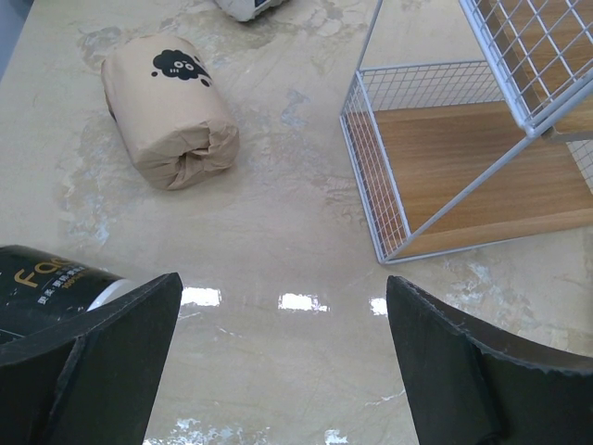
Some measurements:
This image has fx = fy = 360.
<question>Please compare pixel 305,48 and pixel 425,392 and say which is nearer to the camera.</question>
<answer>pixel 425,392</answer>
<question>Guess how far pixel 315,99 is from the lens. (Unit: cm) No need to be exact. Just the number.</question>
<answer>46</answer>
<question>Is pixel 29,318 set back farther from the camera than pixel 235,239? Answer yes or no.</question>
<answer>no</answer>
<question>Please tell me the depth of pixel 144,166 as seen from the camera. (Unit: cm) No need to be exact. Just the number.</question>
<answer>34</answer>
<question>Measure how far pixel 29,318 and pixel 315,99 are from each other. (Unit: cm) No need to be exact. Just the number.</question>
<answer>38</answer>
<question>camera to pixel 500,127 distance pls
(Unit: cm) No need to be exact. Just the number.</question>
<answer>47</answer>
